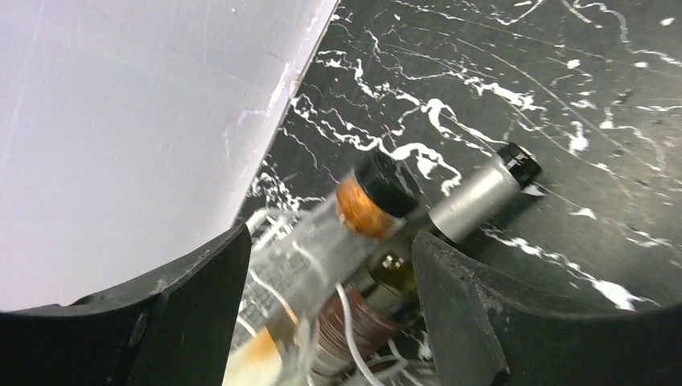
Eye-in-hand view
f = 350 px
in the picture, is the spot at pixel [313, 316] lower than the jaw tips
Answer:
yes
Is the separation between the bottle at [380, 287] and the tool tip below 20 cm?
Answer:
yes
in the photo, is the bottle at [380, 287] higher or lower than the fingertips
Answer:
lower
